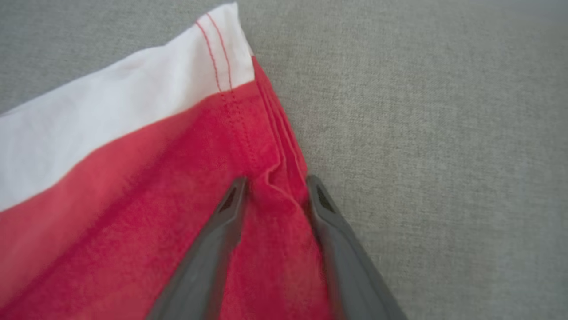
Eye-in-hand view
Input: What depth does the camera see the spot at pixel (518, 14) at (mm)? No need to be exact. Number only.
Output: 120
